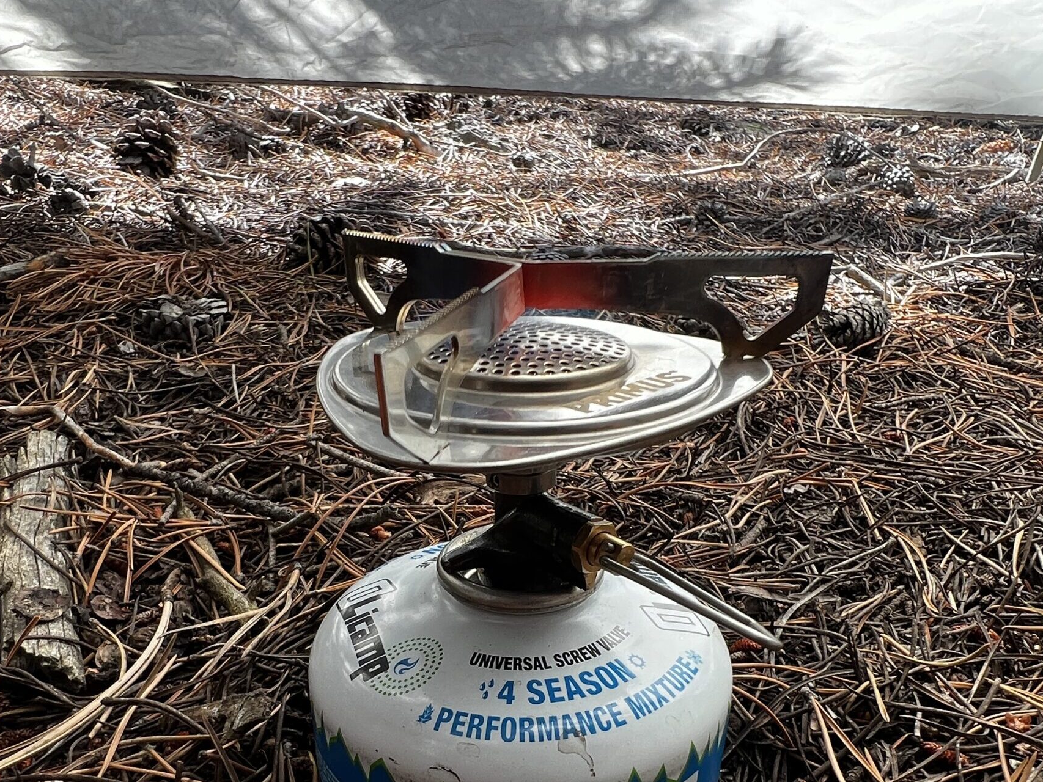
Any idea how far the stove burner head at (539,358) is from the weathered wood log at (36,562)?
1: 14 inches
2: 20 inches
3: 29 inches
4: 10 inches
4
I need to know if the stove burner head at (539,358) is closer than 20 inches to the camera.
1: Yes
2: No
1
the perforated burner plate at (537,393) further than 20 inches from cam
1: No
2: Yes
1
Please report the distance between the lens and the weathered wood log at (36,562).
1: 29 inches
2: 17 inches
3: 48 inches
2
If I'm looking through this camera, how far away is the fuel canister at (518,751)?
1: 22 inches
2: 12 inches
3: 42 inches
2
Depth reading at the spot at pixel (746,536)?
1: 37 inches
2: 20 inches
2
